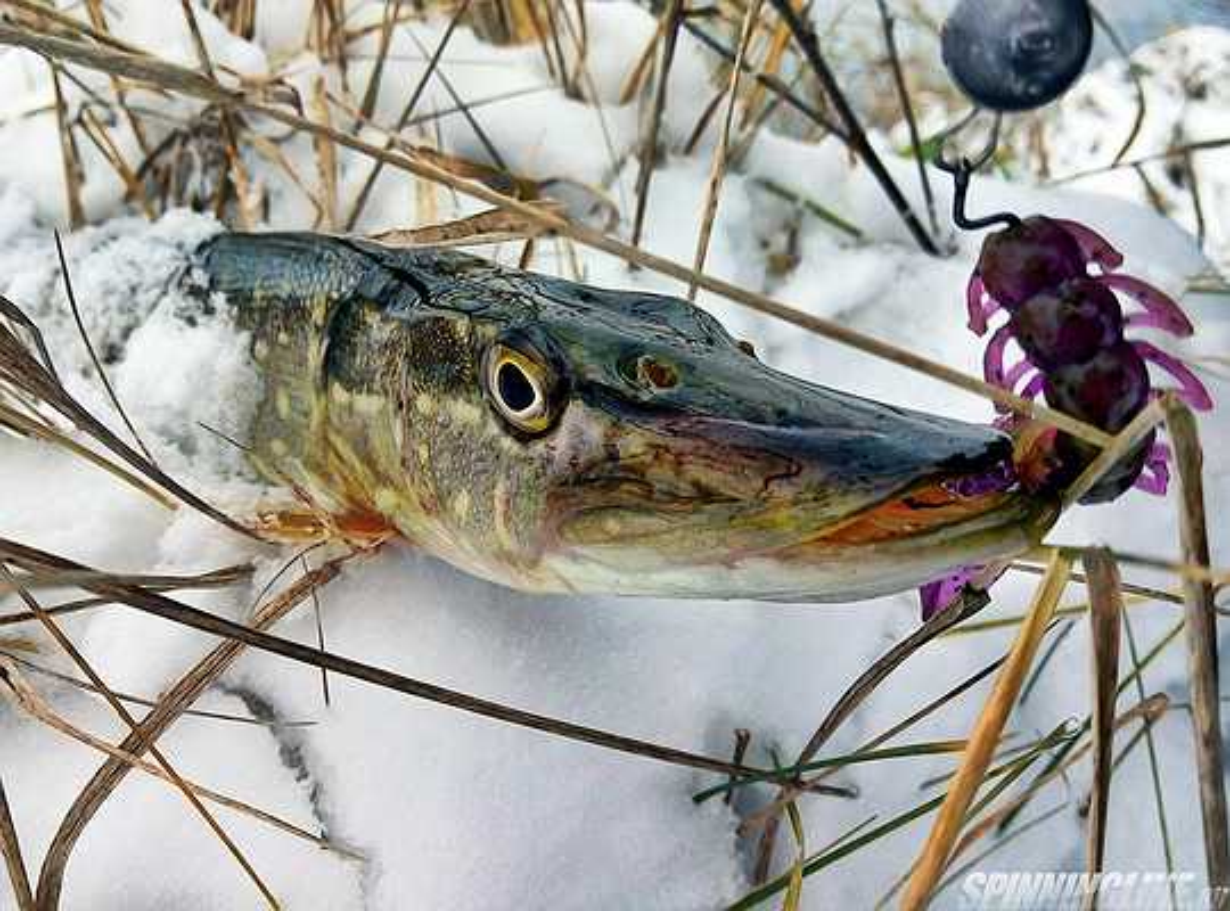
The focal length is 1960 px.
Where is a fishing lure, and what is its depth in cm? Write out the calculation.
Pixel: (1069, 349)
Endpoints: (1046, 217), (1096, 499)
Apparent size = sqrt((1096 - 1046)**2 + (499 - 217)**2) = 286 px
Actual size ~ 4.0 cm
Depth = focal length * actual size / apparent size = 1960 * 4.0 / 286 = 27.4 cm
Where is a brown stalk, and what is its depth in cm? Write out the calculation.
Pixel: (1199, 638)
Endpoints: (1176, 401), (1222, 884)
Apparent size = sqrt((1222 - 1176)**2 + (884 - 401)**2) = 485 px
Actual size ~ 6.5 cm
Depth = focal length * actual size / apparent size = 1960 * 6.5 / 485 = 26.3 cm
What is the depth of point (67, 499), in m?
0.40
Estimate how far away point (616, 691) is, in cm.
36.1
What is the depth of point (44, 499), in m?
0.40
